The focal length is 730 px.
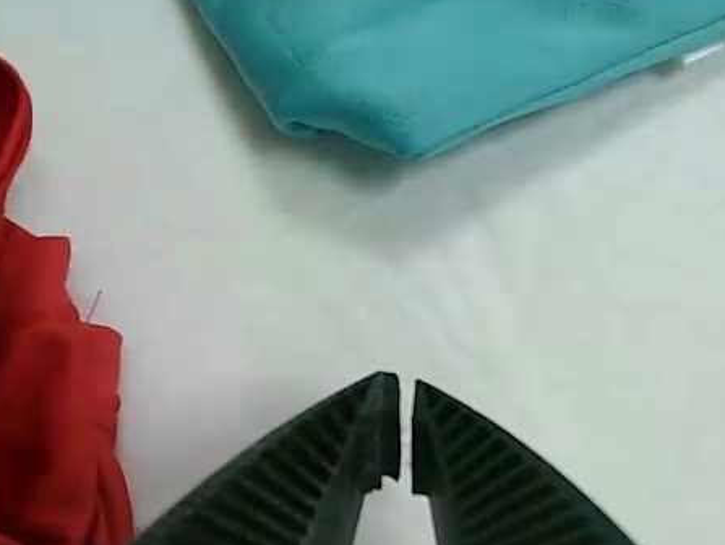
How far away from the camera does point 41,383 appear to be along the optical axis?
0.511ft

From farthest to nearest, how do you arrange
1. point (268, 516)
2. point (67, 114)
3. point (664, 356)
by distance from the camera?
point (67, 114)
point (664, 356)
point (268, 516)

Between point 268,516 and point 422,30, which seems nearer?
point 268,516

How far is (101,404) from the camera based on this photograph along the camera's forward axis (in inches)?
6.54

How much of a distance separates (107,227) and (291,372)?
0.198 ft

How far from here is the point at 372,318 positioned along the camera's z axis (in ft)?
0.550

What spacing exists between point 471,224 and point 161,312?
0.076 m

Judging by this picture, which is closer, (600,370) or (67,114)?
(600,370)

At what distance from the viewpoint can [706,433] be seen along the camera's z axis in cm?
14.6

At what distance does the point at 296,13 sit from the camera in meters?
0.166

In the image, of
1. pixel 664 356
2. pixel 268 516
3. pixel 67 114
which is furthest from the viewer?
pixel 67 114

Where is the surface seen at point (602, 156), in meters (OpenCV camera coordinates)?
(0.056, -0.027, 0.169)

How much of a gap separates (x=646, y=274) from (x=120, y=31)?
0.150m

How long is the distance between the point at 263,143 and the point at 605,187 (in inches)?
3.32

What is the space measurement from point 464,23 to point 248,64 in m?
0.051

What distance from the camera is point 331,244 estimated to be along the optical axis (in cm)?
17.5

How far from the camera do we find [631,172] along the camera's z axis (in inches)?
6.53

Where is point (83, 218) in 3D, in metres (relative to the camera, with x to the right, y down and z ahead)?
(-0.068, -0.013, 0.190)

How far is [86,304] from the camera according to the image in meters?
0.183

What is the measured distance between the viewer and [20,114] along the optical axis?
0.173 m

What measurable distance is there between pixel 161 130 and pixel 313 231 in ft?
0.164

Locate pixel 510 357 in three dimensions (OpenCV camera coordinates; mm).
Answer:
(33, 19, 159)

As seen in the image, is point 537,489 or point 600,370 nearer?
point 537,489
